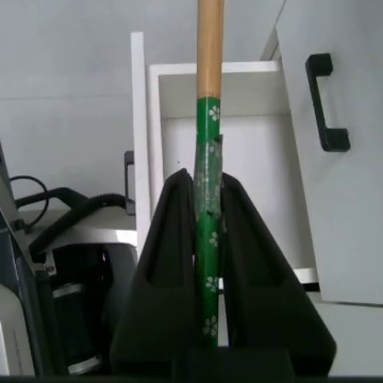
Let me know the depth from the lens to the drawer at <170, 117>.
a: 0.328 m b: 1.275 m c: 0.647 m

c

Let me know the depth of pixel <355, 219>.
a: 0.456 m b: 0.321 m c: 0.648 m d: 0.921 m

b

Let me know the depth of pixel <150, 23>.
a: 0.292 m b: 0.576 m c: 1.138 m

c

